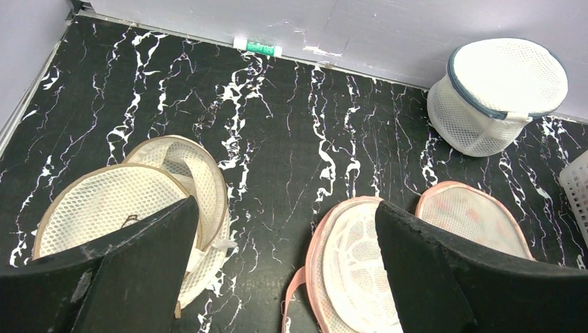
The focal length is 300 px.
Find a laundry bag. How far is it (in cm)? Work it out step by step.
Pixel: (500, 88)
Edges: (461, 47), (522, 128)
Span in the image = √((522 − 461)² + (128 − 47)²) = 101 px
True span ≈ 15.0 cm
Distance = focal length × true span ÷ span in the image = 300 × 15.0 ÷ 101 = 44.6 cm
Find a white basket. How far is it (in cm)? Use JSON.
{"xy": [574, 173], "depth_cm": 49.0}
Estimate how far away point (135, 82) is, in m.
0.416
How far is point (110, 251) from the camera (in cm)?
8.2
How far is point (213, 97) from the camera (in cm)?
43.5
